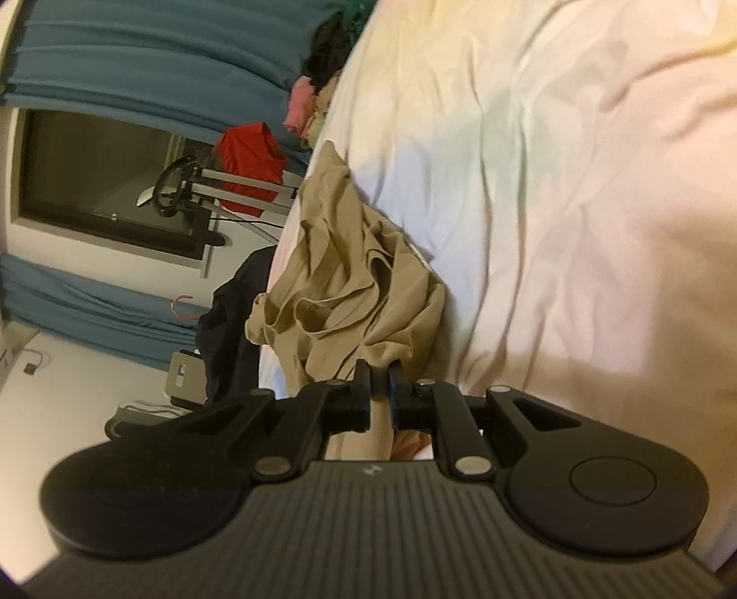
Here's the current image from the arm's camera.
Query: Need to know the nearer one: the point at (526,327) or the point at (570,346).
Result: point at (570,346)
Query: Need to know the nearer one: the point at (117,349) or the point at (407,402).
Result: point at (407,402)
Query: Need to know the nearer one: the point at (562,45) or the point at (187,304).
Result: point at (562,45)
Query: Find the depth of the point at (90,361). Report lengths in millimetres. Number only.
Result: 1683
